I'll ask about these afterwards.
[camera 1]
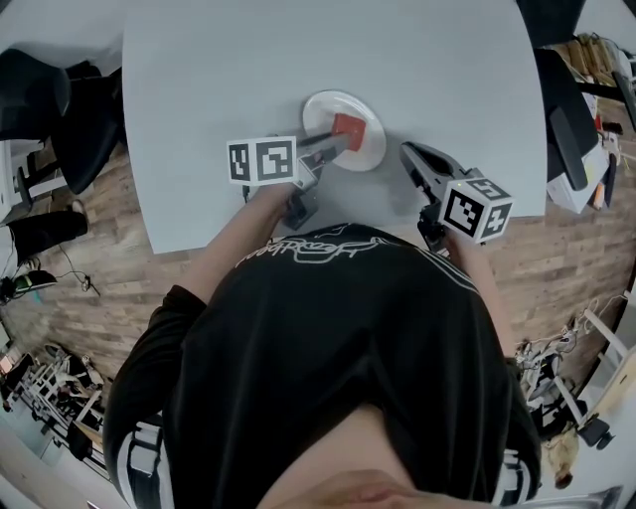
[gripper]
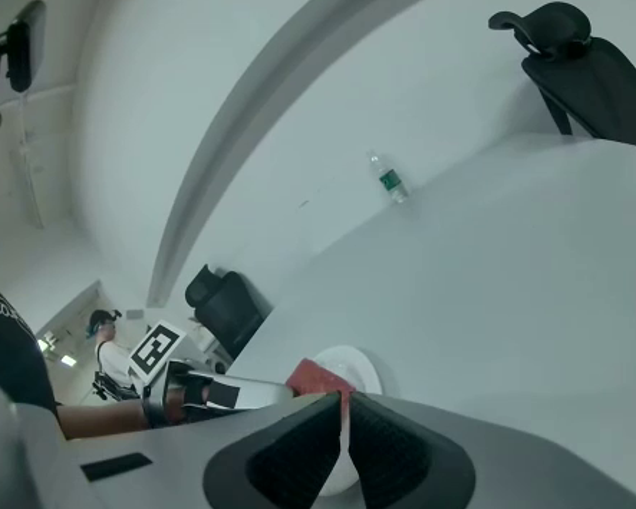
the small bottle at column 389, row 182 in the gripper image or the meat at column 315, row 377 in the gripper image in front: the meat
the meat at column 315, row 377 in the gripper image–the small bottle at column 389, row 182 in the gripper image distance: 71cm
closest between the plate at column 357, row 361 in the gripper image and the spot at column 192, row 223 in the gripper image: the plate at column 357, row 361 in the gripper image
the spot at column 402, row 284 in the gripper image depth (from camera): 29cm
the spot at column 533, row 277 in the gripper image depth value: 14cm
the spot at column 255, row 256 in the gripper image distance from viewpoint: 126cm
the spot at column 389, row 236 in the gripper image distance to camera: 52cm
